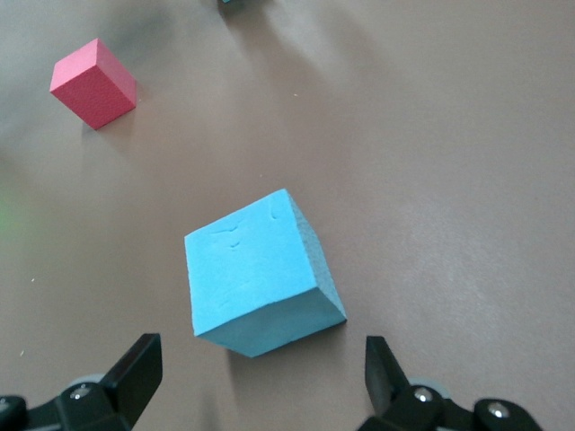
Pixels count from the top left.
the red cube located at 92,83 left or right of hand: left
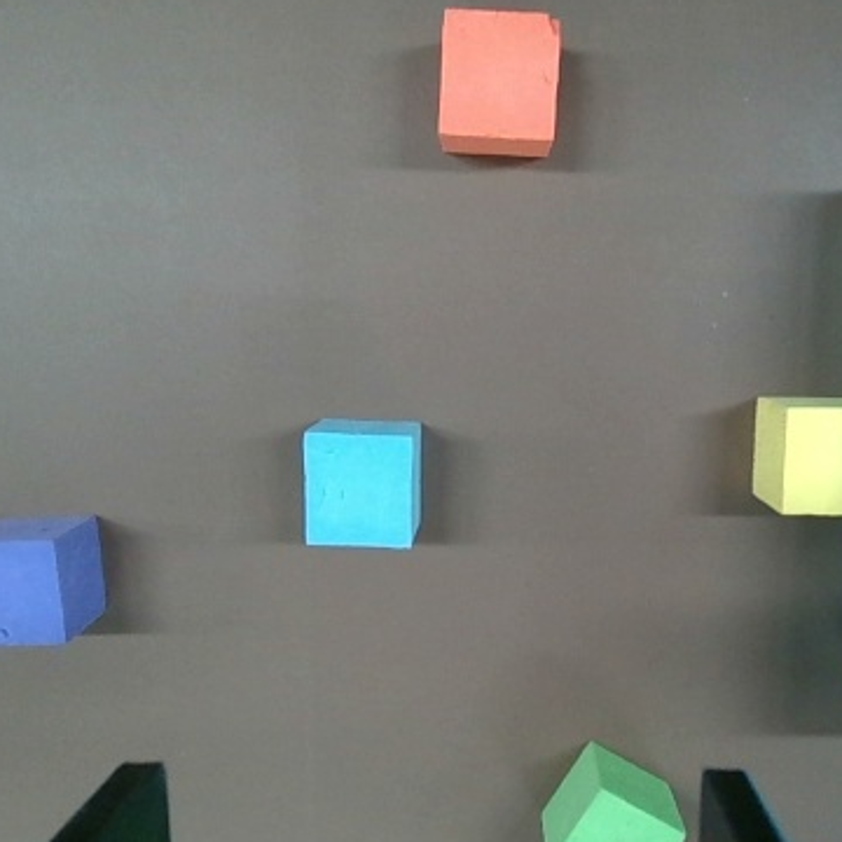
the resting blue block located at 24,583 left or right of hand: left
